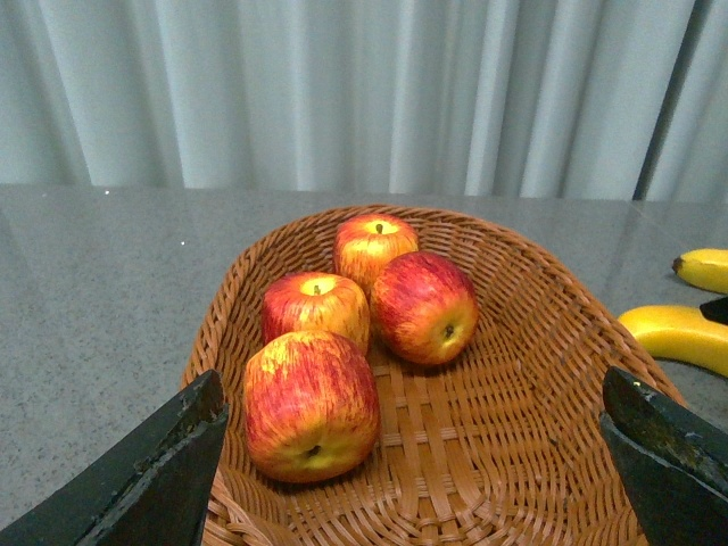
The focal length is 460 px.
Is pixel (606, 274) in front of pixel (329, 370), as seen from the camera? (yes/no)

no

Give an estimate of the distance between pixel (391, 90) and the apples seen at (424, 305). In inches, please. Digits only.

16.5

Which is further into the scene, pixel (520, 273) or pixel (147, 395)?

pixel (520, 273)

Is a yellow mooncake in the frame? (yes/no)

no

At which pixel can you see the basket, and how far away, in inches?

(536, 342), 12.2 inches

